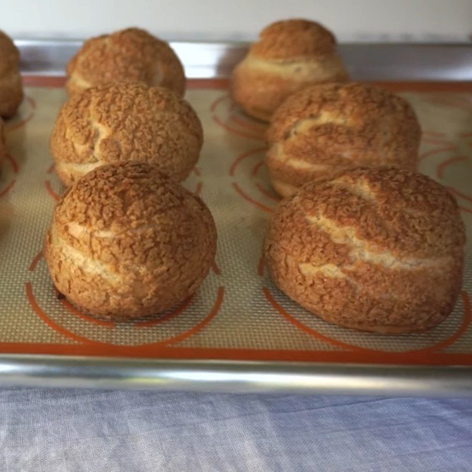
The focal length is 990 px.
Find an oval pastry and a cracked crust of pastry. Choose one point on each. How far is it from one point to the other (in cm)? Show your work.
Oval pastry: pixel (128, 242), depth ≈ 33.8 cm
Cracked crust of pastry: pixel (370, 251), depth ≈ 34.7 cm
Offset in the image plane ≈ 8.4 cm
Depth offset = 34.7 - 33.8 = 0.9 cm
Distance = √(offset in the image plane² + depth offset²) = √(8.4² + 0.9²) = 8.4 cm
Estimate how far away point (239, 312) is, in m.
0.36
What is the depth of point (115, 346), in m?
0.34
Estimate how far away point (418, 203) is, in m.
0.35
